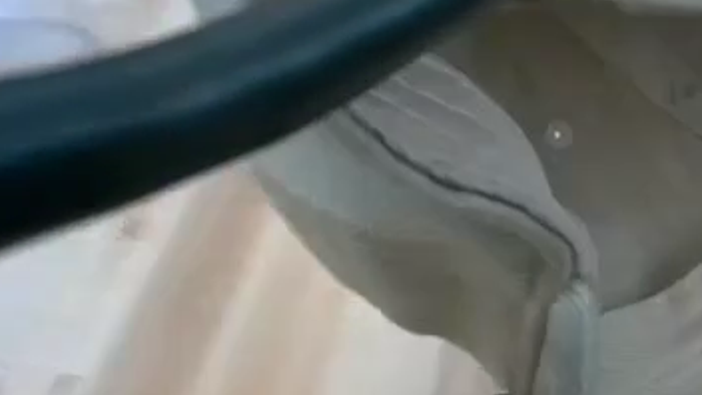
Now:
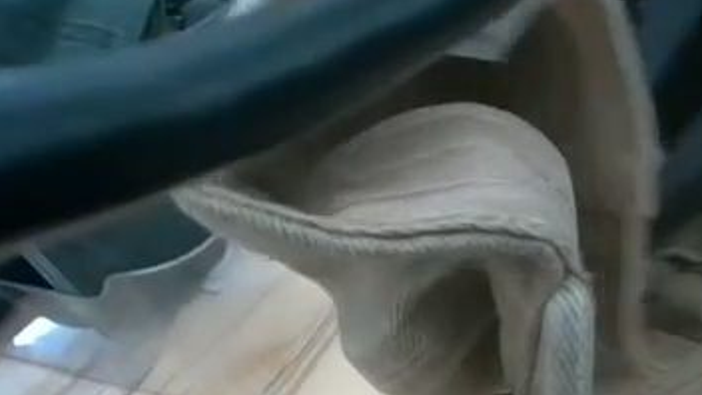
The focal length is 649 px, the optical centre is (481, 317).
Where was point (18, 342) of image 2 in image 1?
out of view
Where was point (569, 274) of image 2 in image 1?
moved
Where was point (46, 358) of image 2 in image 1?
out of view
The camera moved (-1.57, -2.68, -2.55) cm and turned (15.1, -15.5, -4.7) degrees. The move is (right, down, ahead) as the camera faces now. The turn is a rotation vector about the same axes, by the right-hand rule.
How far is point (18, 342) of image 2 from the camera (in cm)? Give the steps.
Match in image 1: out of view, so can't triangulate
Depth ≈ 43.1 cm
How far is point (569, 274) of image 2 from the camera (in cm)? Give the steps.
Match in image 1: it moved, so can't triangulate
Depth ≈ 8.5 cm
